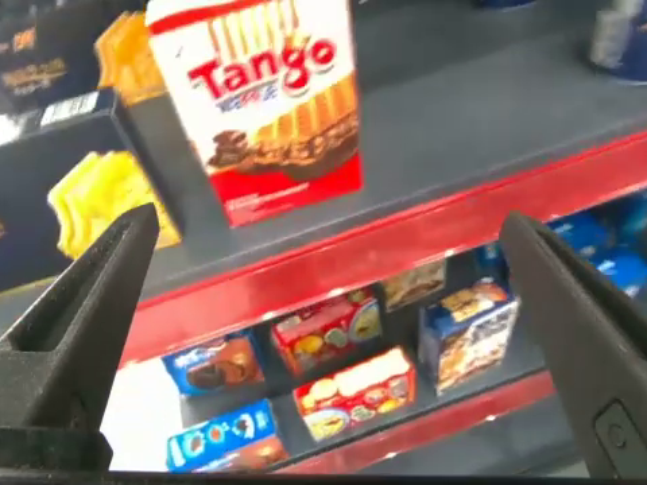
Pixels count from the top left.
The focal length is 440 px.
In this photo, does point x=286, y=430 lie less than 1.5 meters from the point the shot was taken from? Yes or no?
Yes.
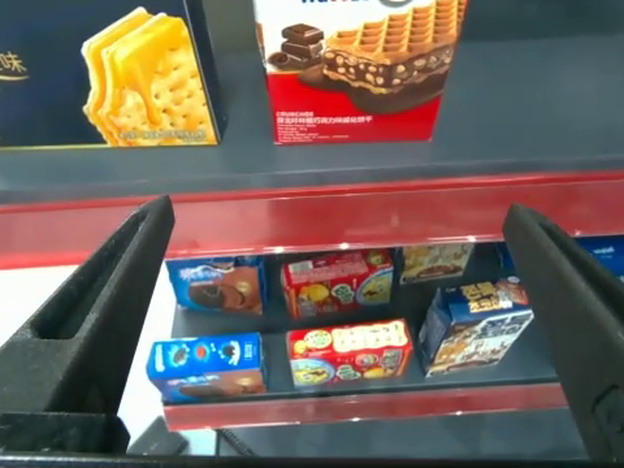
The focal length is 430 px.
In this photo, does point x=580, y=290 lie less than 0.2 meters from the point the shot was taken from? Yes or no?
Yes.
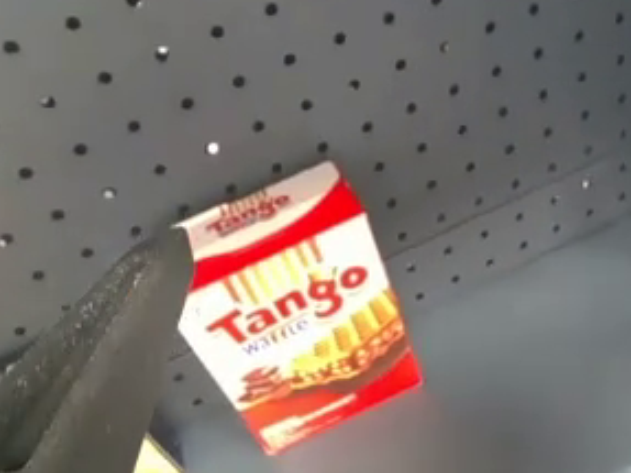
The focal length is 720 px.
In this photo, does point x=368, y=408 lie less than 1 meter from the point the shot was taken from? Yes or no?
Yes.
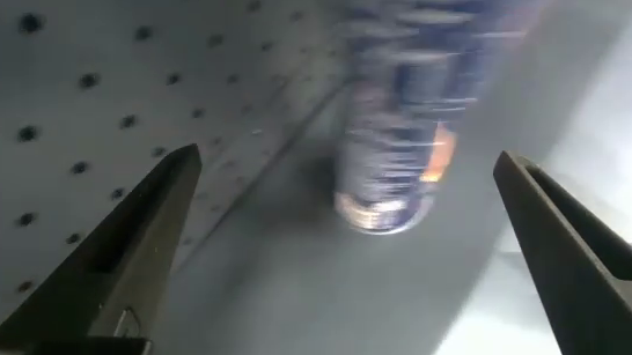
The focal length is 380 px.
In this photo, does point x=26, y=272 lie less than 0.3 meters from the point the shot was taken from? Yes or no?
Yes.
